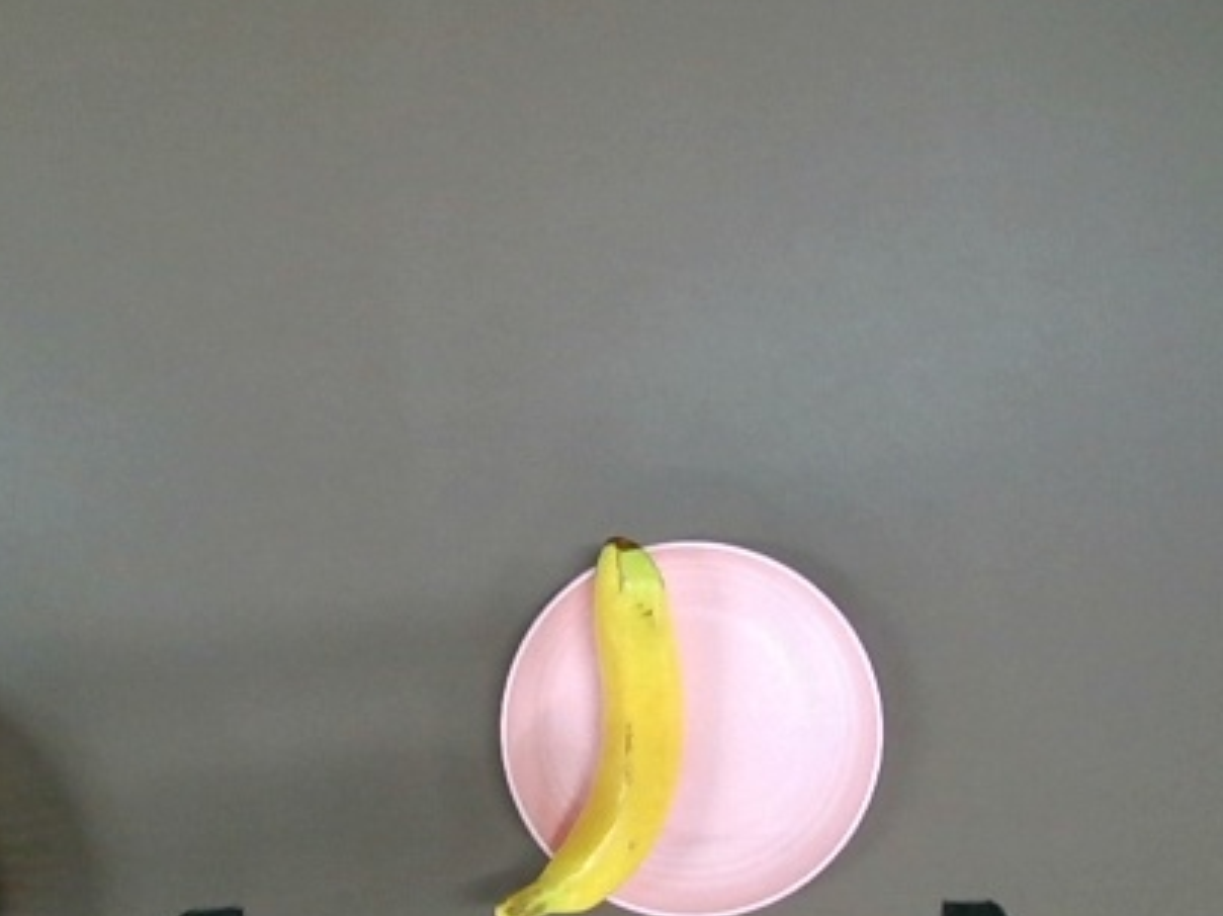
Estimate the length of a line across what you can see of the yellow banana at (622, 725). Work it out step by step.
Real span ≈ 17.6 cm
Edge pixels: (568, 913), (664, 584)
Span in the image = √((664 - 568)² + (913 - 584)²) = 343 px
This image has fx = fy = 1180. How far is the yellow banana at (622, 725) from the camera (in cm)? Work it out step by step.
Depth = focal length · real span / span in the image = 1180 · 17.6 / 343 = 60.5 cm
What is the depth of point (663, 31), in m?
0.614
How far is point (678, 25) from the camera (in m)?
0.614
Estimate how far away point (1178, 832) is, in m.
0.623
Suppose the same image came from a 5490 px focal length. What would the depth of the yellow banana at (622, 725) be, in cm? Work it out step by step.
Depth = focal length · real span / span in the image = 5490 · 17.6 / 343 = 281.7 cm
